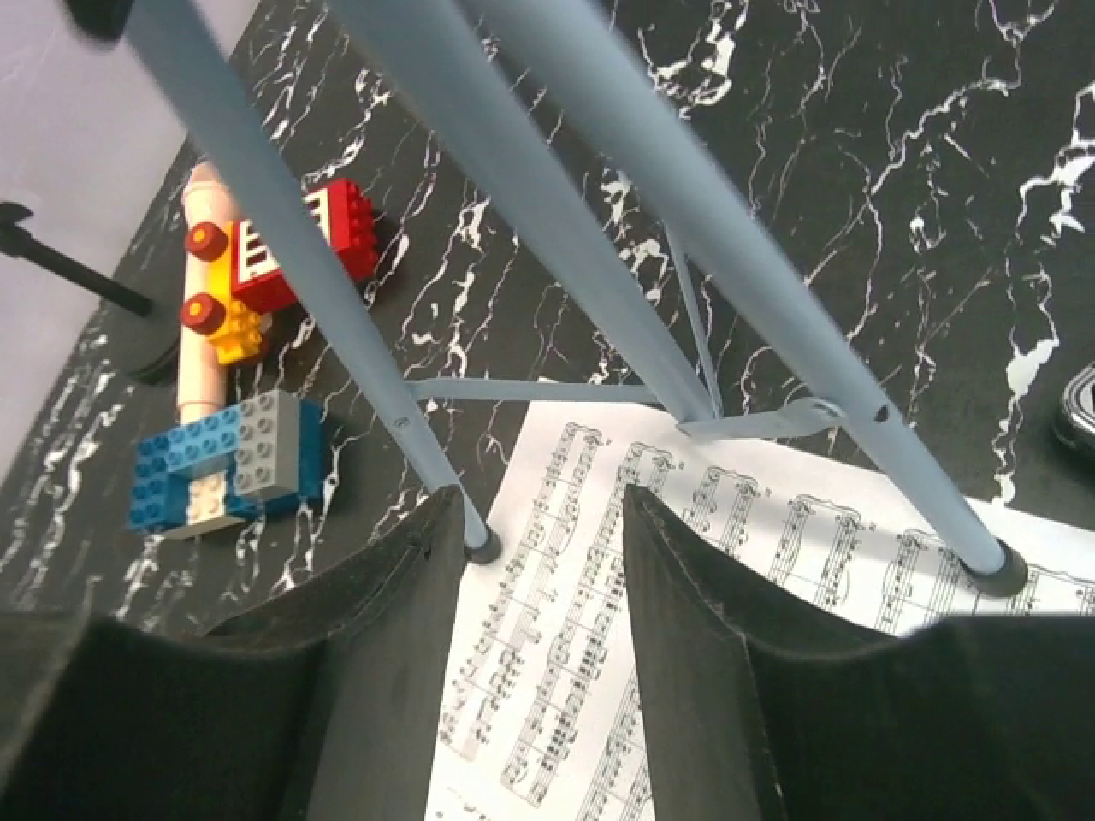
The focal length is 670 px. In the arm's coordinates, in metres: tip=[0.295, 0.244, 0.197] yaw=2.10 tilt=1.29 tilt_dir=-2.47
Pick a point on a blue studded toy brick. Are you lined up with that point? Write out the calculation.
Blue studded toy brick: pixel (202, 445)
Going straight down, the gripper lands at: (726, 602)
Gap right in the image ~ -0.311 m
Gap up in the image ~ 0.108 m
Image right, in the arm's axes = (cos(yaw), sin(yaw)) = (cos(2.10), sin(2.10)) = (-0.505, 0.863)
Image up, in the arm's axes = (-sin(yaw), cos(yaw)) = (-0.863, -0.505)
Move = gap right * image right + gap up * image up = -0.311 * (-0.505, 0.863) + 0.108 * (-0.863, -0.505) = (0.064, -0.323) m
New position = tip + move = (0.295, 0.244) + (0.064, -0.323) = (0.359, -0.079) m
Length of the move = sqrt(0.064**2 + (-0.323)**2) = 0.329 m
Lined up (within 0.02 m)? 0.329 >= 0.02, so no
